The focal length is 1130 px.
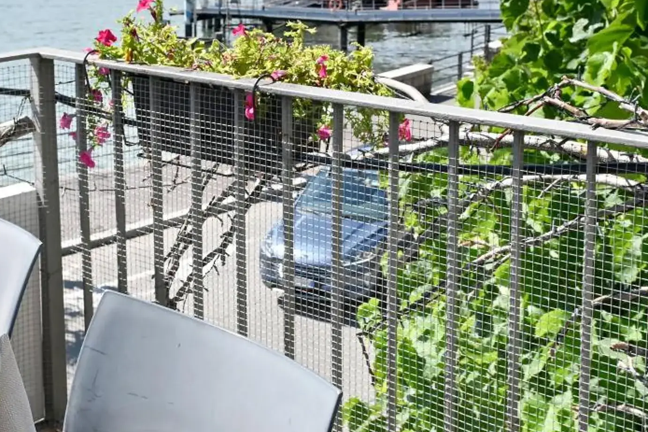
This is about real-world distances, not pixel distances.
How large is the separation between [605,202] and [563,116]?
2.30 feet

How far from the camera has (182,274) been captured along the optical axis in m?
2.65

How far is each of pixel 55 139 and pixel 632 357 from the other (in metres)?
1.60

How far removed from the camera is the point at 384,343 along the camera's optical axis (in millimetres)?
2239

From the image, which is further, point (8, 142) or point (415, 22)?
point (415, 22)

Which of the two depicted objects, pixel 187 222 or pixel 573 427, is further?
pixel 187 222

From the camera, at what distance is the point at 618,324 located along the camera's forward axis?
204 cm

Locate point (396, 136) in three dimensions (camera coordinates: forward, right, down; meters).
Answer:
(2.08, 0.13, -0.15)

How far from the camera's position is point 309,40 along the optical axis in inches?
1348

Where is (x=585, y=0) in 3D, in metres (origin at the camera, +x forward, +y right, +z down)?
(2.87, 0.66, -0.55)

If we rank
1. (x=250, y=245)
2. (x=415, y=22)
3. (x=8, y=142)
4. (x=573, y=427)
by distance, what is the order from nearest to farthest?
(x=573, y=427), (x=250, y=245), (x=8, y=142), (x=415, y=22)

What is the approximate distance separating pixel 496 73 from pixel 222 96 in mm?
923

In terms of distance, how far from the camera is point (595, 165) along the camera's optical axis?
1821 millimetres

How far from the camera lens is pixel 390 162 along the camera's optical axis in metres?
2.09

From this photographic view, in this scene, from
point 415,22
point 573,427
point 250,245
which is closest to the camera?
point 573,427

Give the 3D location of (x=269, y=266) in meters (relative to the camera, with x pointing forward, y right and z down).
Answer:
(2.40, -0.12, 0.11)

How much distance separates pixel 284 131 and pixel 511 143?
20.1 inches

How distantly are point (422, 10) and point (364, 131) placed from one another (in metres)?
33.1

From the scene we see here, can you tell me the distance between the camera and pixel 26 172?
2.92 metres

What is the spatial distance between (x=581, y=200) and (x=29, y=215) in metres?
1.61

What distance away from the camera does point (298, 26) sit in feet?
9.36

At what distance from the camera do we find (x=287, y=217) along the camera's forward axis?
2.30 m
